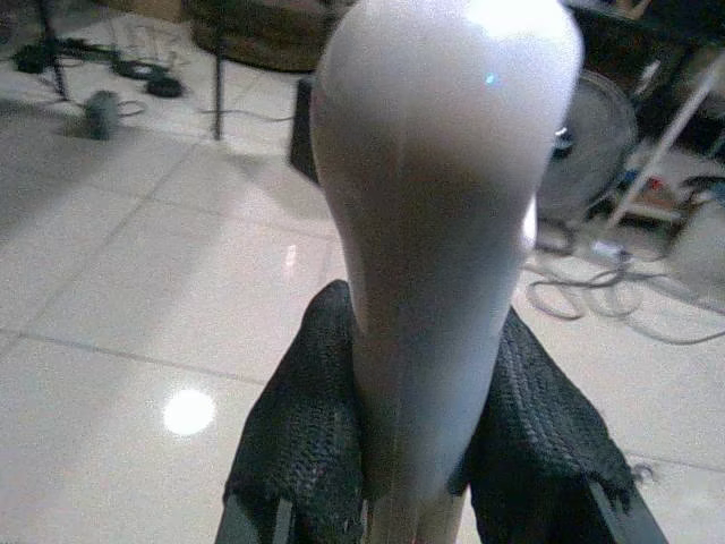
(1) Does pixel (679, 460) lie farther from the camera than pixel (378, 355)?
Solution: yes
